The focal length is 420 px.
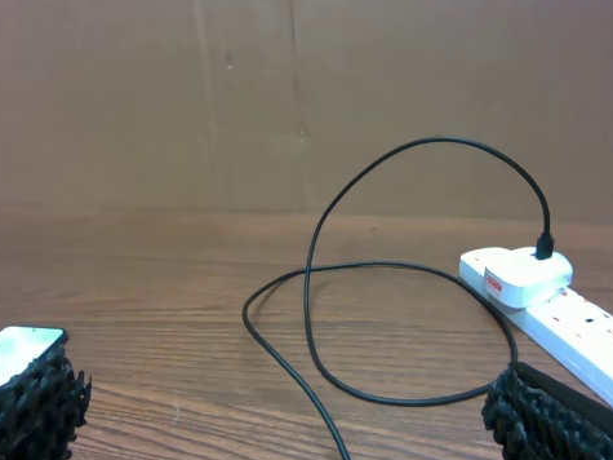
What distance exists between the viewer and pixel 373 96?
1.864 feet

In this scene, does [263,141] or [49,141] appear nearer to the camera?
[263,141]

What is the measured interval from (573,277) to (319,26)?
426 mm

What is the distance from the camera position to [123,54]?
2.051 feet

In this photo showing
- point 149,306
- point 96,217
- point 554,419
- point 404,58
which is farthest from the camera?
point 96,217

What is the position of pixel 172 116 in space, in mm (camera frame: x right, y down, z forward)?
(-210, -177, 648)

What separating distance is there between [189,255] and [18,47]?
465 mm

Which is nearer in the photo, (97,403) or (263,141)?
(97,403)

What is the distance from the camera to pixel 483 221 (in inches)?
23.01

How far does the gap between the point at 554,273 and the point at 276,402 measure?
10.21 inches

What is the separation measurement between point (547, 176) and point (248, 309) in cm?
42.8

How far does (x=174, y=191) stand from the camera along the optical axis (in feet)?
2.298

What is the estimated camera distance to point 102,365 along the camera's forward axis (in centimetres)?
37.3

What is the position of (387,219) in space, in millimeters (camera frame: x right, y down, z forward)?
(117, -16, 611)

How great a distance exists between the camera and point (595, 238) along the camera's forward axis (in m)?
0.519

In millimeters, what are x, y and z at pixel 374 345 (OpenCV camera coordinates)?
(60, 102, 374)

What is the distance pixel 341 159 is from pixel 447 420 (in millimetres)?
397

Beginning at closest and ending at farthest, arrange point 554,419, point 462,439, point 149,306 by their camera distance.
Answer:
point 554,419
point 462,439
point 149,306

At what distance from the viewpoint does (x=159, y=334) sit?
0.408m

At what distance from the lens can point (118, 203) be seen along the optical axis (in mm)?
736

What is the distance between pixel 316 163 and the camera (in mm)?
624

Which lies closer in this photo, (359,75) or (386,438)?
(386,438)

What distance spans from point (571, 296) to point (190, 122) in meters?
0.544
